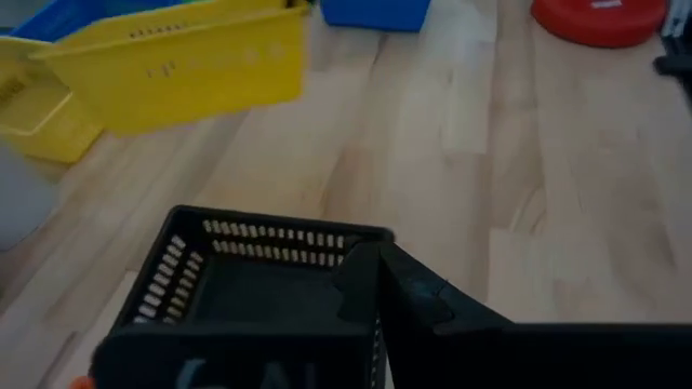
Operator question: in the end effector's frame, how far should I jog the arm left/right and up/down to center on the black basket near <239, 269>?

The in-plane displacement from the gripper axis to the black basket near <239, 269> amounts to 9.6 centimeters to the left and 9.1 centimeters down.

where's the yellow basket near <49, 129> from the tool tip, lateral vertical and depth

You'd move 27.3 centimeters to the left, 0.8 centimeters up and 20.8 centimeters forward.

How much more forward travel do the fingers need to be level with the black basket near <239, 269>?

About 14.1 centimeters.

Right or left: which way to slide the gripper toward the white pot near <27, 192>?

Left, as far as I can tell.

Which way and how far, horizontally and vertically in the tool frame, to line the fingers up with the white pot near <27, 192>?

To line the gripper up with the white pot near <27, 192> in its own frame, it should move 27.6 centimeters to the left and 3.9 centimeters down.

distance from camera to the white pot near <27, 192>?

It's 28.6 centimeters away.

